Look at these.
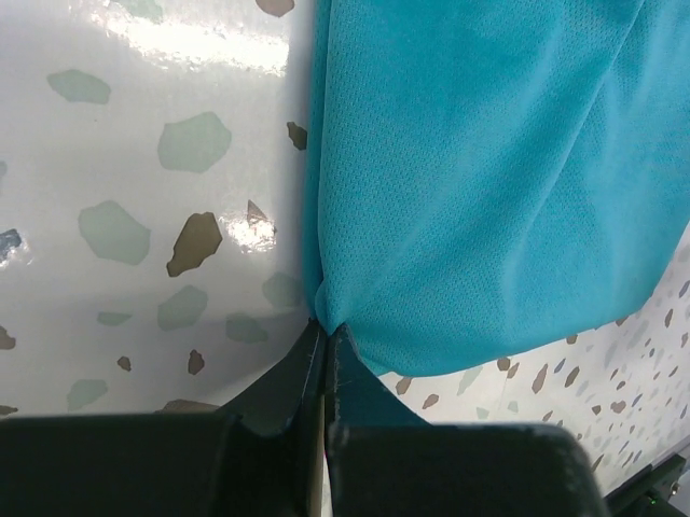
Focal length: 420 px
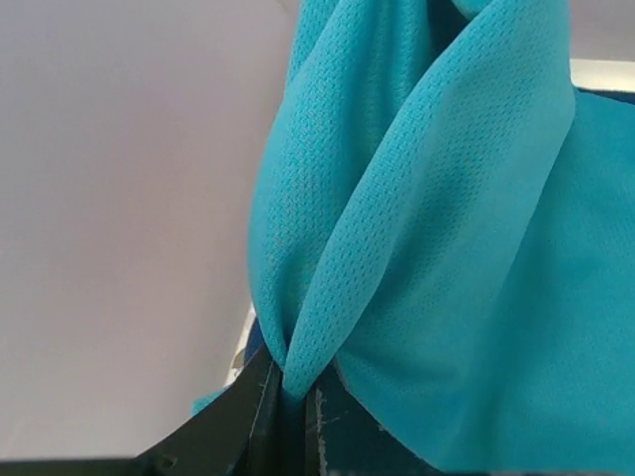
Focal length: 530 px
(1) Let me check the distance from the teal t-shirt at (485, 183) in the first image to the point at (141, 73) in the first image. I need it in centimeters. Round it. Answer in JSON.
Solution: {"estimate_cm": 11}
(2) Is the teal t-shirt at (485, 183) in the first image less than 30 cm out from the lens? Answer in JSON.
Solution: {"estimate": true}
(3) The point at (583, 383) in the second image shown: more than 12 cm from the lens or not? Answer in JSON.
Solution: {"estimate": true}
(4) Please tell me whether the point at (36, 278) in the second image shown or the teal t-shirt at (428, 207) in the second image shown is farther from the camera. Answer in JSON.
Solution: {"estimate": "point at (36, 278) in the second image shown"}
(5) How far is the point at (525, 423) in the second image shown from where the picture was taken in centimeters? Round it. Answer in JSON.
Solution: {"estimate_cm": 22}
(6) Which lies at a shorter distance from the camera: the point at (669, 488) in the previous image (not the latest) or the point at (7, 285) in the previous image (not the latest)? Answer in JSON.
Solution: {"estimate": "point at (7, 285) in the previous image (not the latest)"}
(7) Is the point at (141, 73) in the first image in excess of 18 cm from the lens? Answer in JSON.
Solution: {"estimate": false}
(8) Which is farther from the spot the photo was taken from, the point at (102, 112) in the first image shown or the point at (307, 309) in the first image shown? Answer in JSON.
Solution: {"estimate": "point at (307, 309) in the first image shown"}
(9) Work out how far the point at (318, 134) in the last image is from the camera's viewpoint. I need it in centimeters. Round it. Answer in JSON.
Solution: {"estimate_cm": 11}
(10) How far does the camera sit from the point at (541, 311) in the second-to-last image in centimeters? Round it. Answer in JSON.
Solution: {"estimate_cm": 18}
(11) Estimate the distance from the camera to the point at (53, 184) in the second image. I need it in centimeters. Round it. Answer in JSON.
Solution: {"estimate_cm": 28}
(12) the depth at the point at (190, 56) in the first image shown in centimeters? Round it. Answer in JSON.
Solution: {"estimate_cm": 10}
